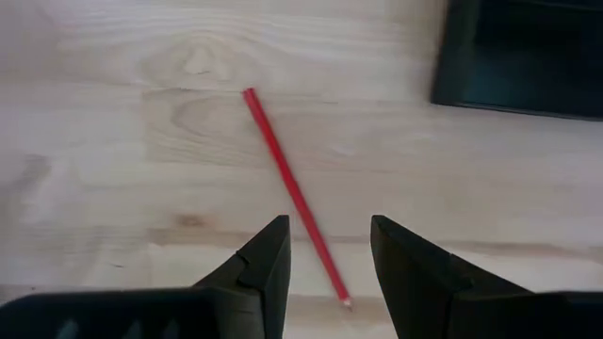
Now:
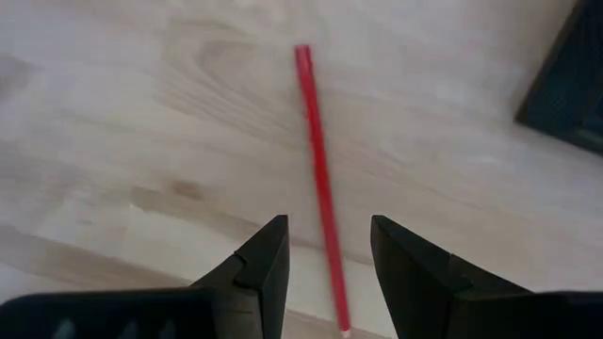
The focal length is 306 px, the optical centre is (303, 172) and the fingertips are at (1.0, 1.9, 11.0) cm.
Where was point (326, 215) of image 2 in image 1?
[304, 212]
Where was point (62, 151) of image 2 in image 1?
[88, 215]
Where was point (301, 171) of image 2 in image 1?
[273, 183]
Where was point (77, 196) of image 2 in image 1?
[107, 248]
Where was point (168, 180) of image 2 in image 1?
[174, 217]
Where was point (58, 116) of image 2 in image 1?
[78, 190]
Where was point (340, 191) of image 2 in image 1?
[309, 191]
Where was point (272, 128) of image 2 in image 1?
[241, 156]
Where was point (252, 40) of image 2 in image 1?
[209, 95]
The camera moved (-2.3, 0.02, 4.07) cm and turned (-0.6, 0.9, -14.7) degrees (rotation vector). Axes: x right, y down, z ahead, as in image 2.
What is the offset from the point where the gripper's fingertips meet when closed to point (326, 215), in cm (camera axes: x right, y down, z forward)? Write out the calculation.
In image 1: (304, 212)
Lens distortion: small
Corrected for the turn = (304, 212) rotated by (0.6, -0.9, 14.7) degrees = (289, 207)
Disparity in x = 289 - 326 = -37 px
Pixels from centre = 289 - 303 = -14 px
Depth = (focal length * move right - pixels from centre * move ahead) / disparity = (306 * (-2.3) - (-14) * 4.07) / (-37) = (-703.8 - (-56.98)) / (-37) = -646.82 / (-37) = 17.5 cm
Right of the camera = (x - centre x) * depth / focal length = (326 - 303) * 17.5 / 306 = 1.3 cm
Down from the camera = (y - centre y) * depth / focal length = (215 - 172) * 17.5 / 306 = 2.5 cm
From the fingertips = (right, down, depth) - fingertips = (1.3, 2.5, 17.5) - (1.0, 1.9, 11.0) = (0.3, 0.6, 6.5) cm
Would the fingertips close on that exact spot? no
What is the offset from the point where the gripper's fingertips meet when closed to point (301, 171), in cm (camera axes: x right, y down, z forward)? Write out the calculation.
In image 1: (273, 183)
Lens distortion: small
Corrected for the turn = (273, 183) rotated by (0.6, -0.9, 14.7) degrees = (267, 171)
Disparity in x = 267 - 301 = -34 px
Pixels from centre = 267 - 303 = -36 px
Depth = (focal length * move right - pixels from centre * move ahead) / disparity = (306 * (-2.3) - (-36) * 4.07) / (-34) = (-703.8 - (-146.52)) / (-34) = -557.28 / (-34) = 16.4 cm
Right of the camera = (x - centre x) * depth / focal length = (301 - 303) * 16.4 / 306 = -0.1 cm
Down from the camera = (y - centre y) * depth / focal length = (171 - 172) * 16.4 / 306 = -0.1 cm
From the fingertips = (right, down, depth) - fingertips = (-0.1, -0.1, 16.4) - (1.0, 1.9, 11.0) = (-1.1, -2.0, 5.4) cm
Would the fingertips close on that exact spot? no
